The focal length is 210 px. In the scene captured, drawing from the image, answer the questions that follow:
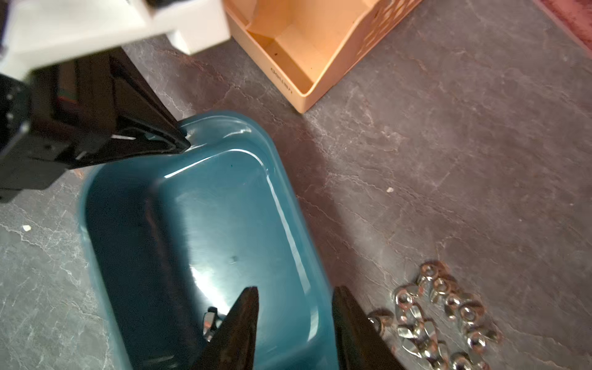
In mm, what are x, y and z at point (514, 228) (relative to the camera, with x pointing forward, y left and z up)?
(235, -253, -50)

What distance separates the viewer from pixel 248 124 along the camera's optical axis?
0.571ft

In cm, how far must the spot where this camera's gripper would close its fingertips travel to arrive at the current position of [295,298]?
14.4

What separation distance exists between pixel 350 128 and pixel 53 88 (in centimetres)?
22.8

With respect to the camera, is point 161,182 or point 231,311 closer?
point 231,311

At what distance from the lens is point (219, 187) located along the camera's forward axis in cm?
23.0

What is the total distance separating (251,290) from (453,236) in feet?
0.805

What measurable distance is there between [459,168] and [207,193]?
0.945ft

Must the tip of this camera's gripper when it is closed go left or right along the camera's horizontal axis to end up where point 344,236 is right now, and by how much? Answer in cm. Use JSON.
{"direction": "right", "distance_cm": 5.8}

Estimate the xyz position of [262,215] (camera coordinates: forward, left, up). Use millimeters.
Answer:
(229, 33, -34)

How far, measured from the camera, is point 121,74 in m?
0.131

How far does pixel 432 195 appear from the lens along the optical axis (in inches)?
9.35

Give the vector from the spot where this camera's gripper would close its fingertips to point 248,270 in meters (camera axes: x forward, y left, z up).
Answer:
(0.131, 0.048, -0.039)

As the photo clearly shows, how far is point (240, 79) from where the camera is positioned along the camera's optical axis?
24.3 centimetres

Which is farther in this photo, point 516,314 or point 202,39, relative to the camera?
point 516,314

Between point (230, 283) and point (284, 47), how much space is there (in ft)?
0.827

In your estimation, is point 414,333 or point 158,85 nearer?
point 414,333

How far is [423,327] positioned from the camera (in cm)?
21.8

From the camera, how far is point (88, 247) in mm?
166

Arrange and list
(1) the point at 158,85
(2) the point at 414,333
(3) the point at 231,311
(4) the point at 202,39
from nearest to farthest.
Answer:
(3) the point at 231,311, (4) the point at 202,39, (2) the point at 414,333, (1) the point at 158,85

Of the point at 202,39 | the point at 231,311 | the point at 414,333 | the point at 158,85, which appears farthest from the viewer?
the point at 158,85

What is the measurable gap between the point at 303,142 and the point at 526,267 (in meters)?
0.279

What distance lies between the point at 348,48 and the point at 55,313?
38.9cm

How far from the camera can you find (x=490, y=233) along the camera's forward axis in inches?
9.23

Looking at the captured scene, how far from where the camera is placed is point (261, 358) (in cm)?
21.9

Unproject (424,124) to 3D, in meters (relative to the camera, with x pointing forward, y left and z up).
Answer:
(0.242, -0.154, 0.063)

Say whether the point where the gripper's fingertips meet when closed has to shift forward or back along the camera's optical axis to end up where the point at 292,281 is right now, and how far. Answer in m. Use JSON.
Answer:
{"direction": "forward", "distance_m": 0.130}
